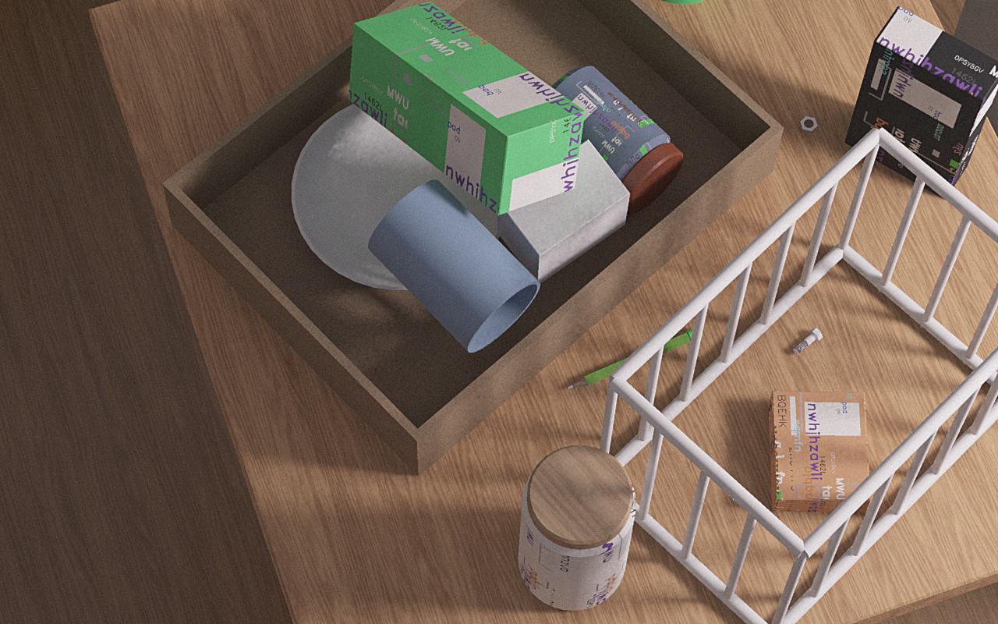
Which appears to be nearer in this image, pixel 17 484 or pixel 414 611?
pixel 414 611

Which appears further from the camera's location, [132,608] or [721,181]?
[132,608]

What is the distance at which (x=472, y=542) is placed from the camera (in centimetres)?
199.0

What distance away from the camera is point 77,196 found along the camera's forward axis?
2802mm

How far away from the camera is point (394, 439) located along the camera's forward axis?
1995 mm

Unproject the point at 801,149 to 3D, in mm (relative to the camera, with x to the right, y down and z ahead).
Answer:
(253, -136, 2139)

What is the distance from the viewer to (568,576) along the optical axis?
6.198ft

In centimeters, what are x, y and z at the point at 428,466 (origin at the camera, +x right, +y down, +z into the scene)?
(-5.6, 12.2, 201.3)

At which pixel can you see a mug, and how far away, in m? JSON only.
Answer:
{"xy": [453, 265], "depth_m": 1.931}

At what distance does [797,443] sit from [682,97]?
1.092ft

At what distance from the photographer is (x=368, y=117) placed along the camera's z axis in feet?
6.94

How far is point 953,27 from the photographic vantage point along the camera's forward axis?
2.91m

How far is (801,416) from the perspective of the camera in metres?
2.01

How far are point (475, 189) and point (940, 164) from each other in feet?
1.30

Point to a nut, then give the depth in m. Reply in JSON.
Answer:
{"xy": [808, 121], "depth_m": 2.146}

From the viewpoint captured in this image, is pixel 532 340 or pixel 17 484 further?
pixel 17 484

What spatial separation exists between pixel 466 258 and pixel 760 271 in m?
0.29

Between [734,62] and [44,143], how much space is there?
96.1 centimetres

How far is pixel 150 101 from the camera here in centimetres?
214.9
